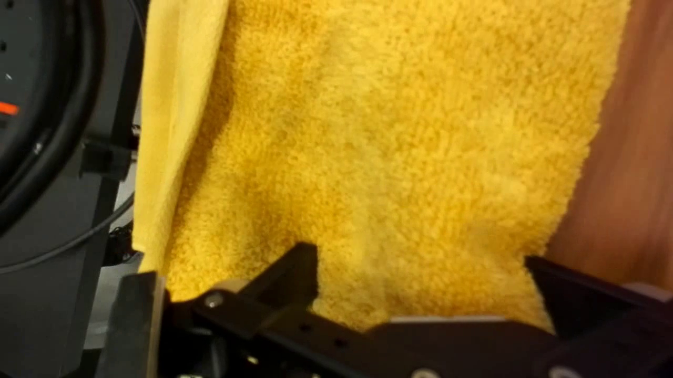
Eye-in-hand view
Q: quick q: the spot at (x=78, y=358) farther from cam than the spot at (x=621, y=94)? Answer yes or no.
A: yes
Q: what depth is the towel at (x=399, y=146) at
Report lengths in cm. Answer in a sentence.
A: It's about 12.6 cm away.
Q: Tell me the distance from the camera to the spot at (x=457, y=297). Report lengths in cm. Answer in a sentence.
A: It's roughly 12.2 cm from the lens.
